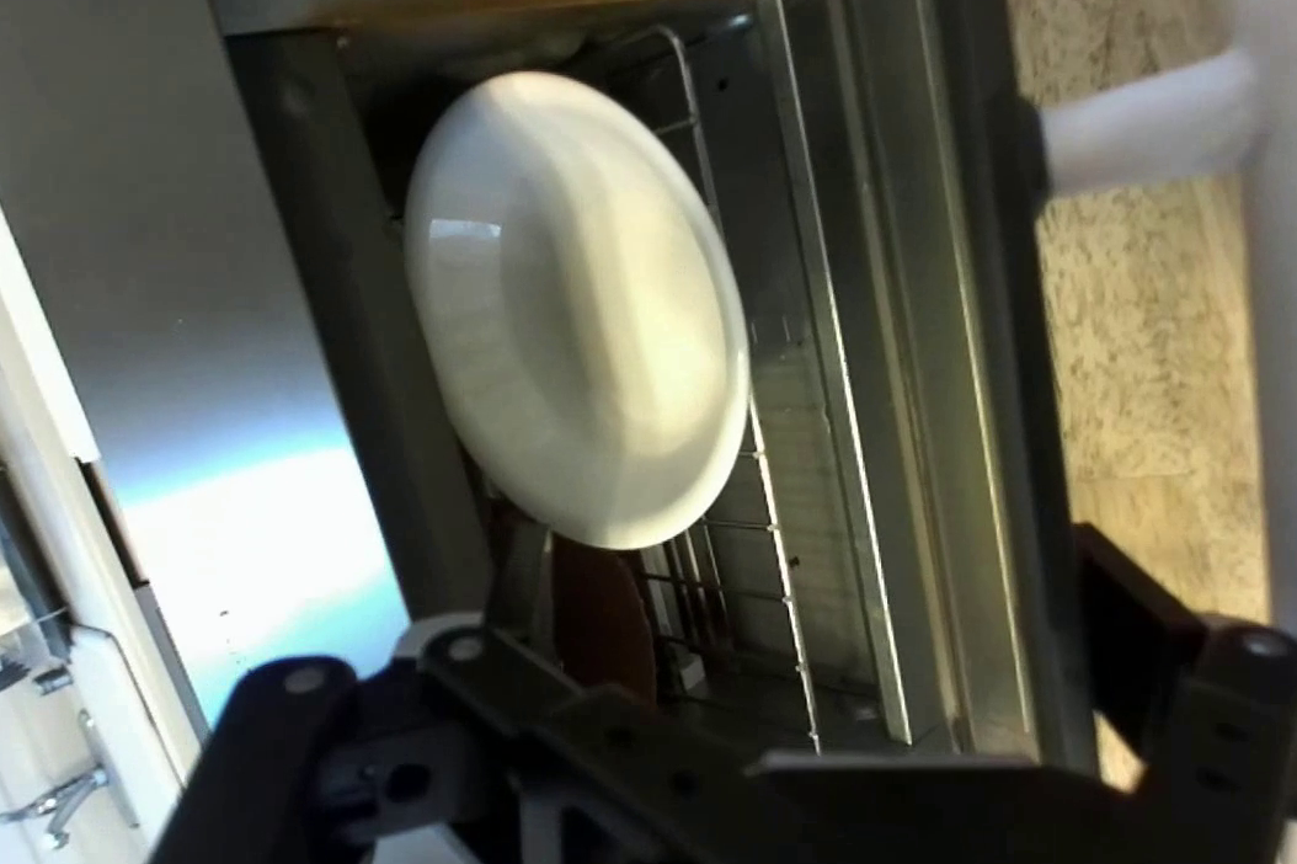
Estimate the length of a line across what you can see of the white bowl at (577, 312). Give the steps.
True size ≈ 13.6 cm
Edge pixels: (509, 74), (651, 545)
Apparent size = sqrt((651 - 509)^2 + (545 - 74)^2) = 492 px
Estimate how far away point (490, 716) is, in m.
0.10
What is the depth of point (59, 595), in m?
1.29
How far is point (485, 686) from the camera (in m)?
0.11
